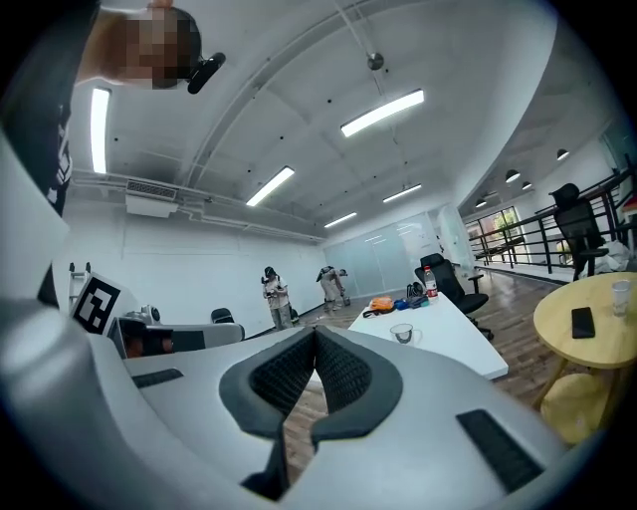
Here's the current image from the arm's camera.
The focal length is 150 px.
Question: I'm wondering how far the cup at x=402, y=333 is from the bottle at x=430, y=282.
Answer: 0.58 m

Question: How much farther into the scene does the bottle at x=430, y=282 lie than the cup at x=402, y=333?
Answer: 0.38 m

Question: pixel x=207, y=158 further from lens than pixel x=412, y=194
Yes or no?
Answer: no

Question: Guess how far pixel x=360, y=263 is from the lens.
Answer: 5.97 m

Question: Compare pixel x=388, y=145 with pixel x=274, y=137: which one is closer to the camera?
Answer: pixel x=274, y=137

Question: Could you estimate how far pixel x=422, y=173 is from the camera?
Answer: 4.52 m

